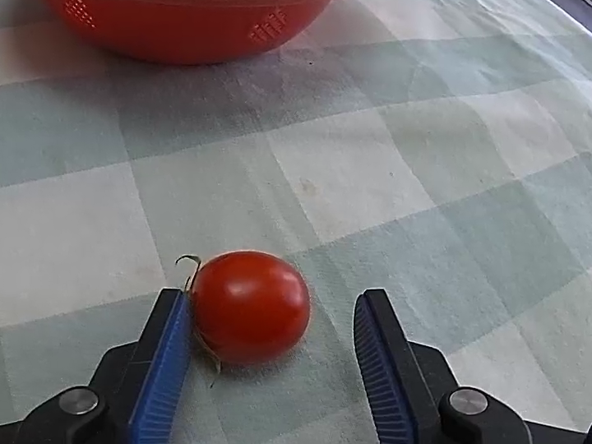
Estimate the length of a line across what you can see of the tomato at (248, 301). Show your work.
Actual size ≈ 3.0 cm
Edge pixels: (236, 251), (264, 362)
Size in the image = √((264 − 236)² + (362 − 251)²) = 114 px
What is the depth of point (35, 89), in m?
0.19
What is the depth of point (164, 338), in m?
0.10
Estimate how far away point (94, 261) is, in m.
0.15
